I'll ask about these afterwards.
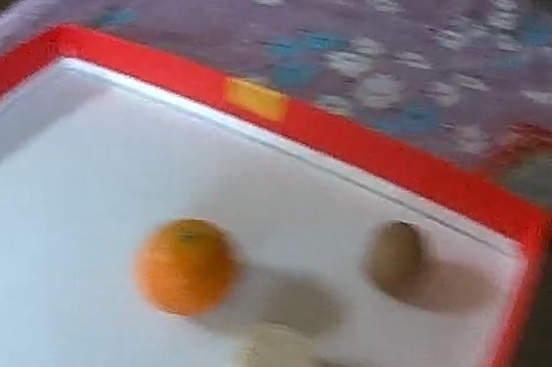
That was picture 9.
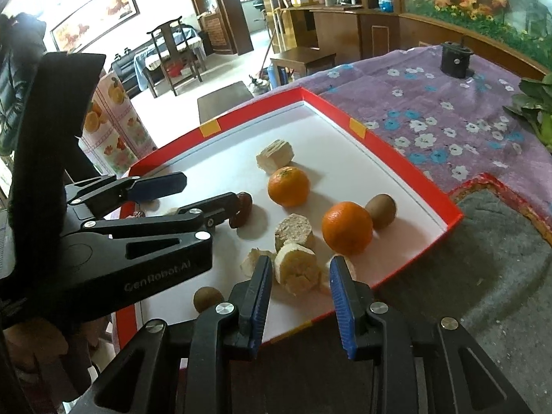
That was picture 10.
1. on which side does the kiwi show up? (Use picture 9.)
Right.
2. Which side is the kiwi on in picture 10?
Right.
